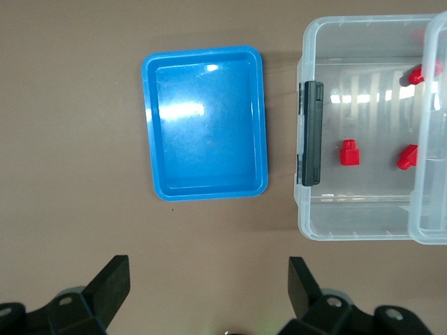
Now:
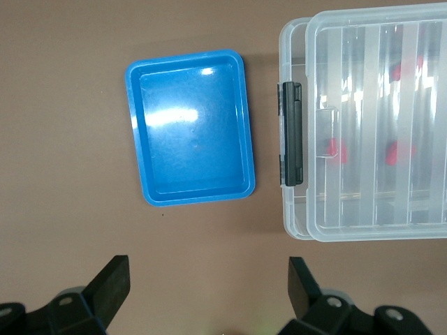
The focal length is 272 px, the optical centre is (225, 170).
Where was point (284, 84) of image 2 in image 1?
[306, 83]
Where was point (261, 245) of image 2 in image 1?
[270, 244]
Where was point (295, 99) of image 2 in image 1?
[316, 99]
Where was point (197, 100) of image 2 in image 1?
[213, 95]
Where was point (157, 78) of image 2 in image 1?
[173, 71]
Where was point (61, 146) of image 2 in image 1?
[73, 136]
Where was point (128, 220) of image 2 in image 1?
[138, 213]
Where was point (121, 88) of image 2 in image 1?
[136, 80]
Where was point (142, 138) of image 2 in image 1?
[155, 131]
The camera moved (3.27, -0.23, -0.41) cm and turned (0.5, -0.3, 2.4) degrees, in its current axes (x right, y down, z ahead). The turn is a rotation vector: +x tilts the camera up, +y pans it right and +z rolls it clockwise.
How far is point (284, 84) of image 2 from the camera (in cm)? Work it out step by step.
In image 1: (306, 83)
Lens distortion: small
Corrected for the turn = (306, 83) rotated by (-0.5, 0.3, -2.4) degrees = (304, 82)
Shift in x = 304 - 284 = 20 px
Pixels from centre = 304 - 225 = 79 px
Depth = (focal length * move right - pixels from centre * move ahead) / shift = (272 * 3.27 - 79 * (-0.41)) / 20 = (889.44 - (-32.39)) / 20 = 921.83 / 20 = 46.1 cm
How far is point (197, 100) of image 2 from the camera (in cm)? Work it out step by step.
In image 1: (213, 95)
Lens distortion: small
Corrected for the turn = (213, 95) rotated by (-0.5, 0.3, -2.4) degrees = (211, 98)
Shift in x = 211 - 197 = 14 px
Pixels from centre = 211 - 225 = -14 px
Depth = (focal length * move right - pixels from centre * move ahead) / shift = (272 * 3.27 - (-14) * (-0.41)) / 14 = (889.44 - 5.74) / 14 = 883.7 / 14 = 63.1 cm
